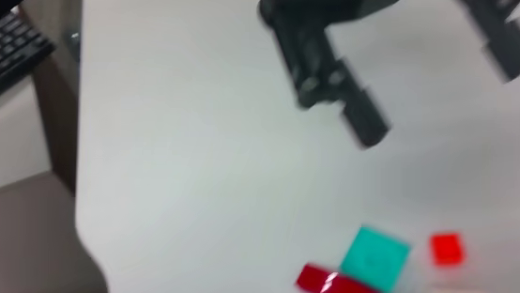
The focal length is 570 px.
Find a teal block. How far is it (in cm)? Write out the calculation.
Pixel: (375, 257)
Edge pixels: (351, 246), (400, 271)
Size in pixels = sqrt((400 - 351)^2 + (271 - 246)^2) = 55 px
Real size: about 3.1 cm
Distance from the camera = focal length * real size / size in pixels = 570 * 3.1 / 55 = 32.1 cm
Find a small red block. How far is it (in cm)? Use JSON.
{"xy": [328, 285], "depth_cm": 32.7}
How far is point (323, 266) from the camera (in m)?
0.344
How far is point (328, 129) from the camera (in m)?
0.396
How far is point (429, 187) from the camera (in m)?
0.360
